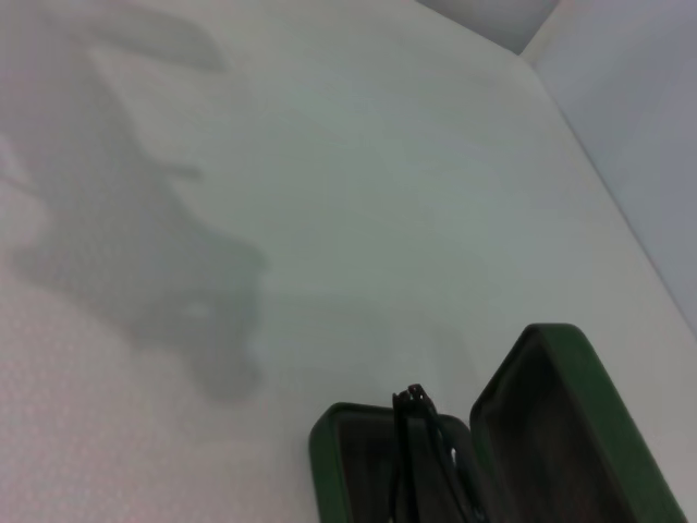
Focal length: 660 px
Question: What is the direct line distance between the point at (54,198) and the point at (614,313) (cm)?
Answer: 32.0 centimeters.

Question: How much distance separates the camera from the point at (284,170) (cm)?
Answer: 32.8 centimeters.

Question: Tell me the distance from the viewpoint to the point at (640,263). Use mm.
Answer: 479 millimeters.

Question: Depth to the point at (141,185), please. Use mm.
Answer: 272 millimeters.

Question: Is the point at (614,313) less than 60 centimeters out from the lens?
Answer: Yes.

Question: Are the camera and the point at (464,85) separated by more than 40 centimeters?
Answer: Yes.

